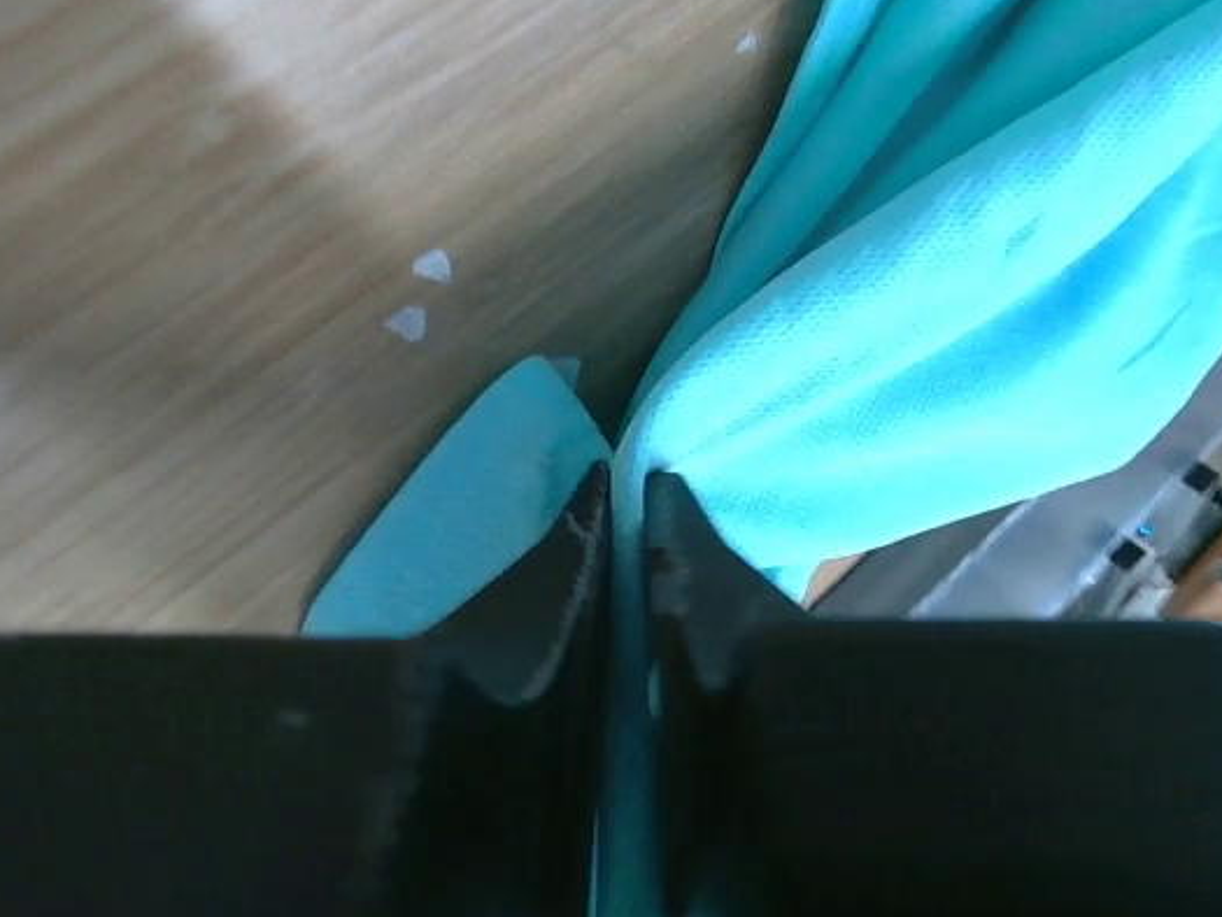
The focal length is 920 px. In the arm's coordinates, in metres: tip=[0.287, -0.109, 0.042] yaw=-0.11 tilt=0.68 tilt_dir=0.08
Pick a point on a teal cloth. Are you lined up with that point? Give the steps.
Teal cloth: pixel (1099, 68)
Going straight down, the gripper lands at: (545, 391)
Offset right in the picture ~ 0.107 m
Offset up in the picture ~ 0.041 m
Picture right, in the arm's axes = (cos(yaw), sin(yaw)) = (cos(-0.11), sin(-0.11)) = (0.994, -0.110)
Picture up, in the arm's axes = (-sin(yaw), cos(yaw)) = (0.110, 0.994)
Move = offset right * picture right + offset up * picture up = 0.107 * (0.994, -0.110) + 0.041 * (0.110, 0.994) = (0.111, 0.029) m
Target = tip + move = (0.287, -0.109) + (0.111, 0.029) = (0.398, -0.080) m
Distance to move = sqrt(0.111**2 + 0.029**2) = 0.115 m
Lined up (within 0.02 m)? 0.115 >= 0.02, so no
